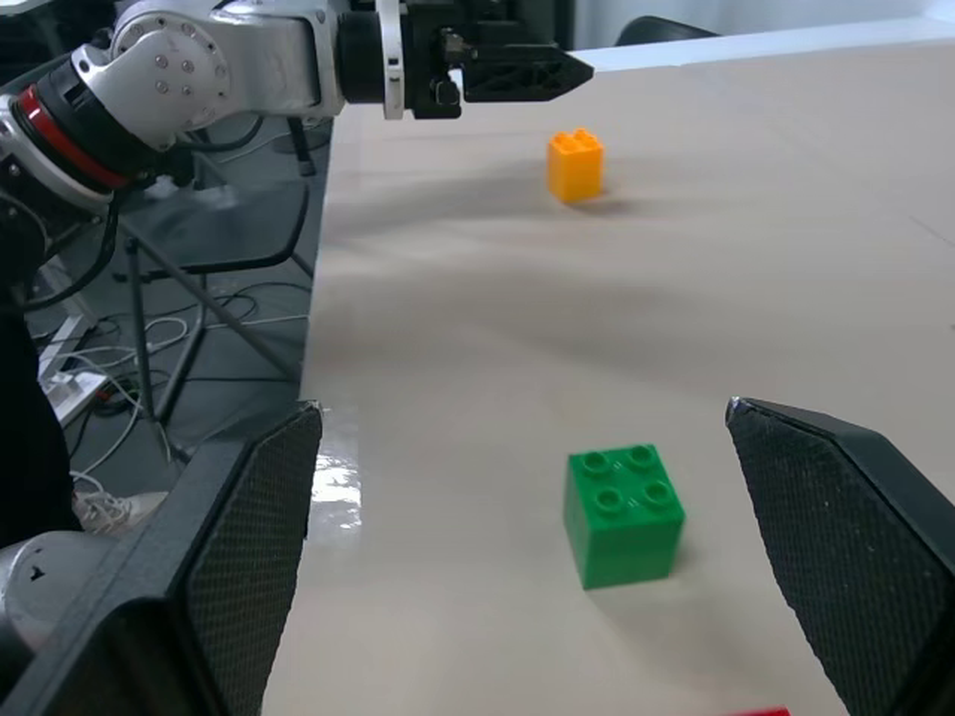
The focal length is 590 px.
Hey, how wide's the yellow-orange cube? In cm, please. 4 centimeters
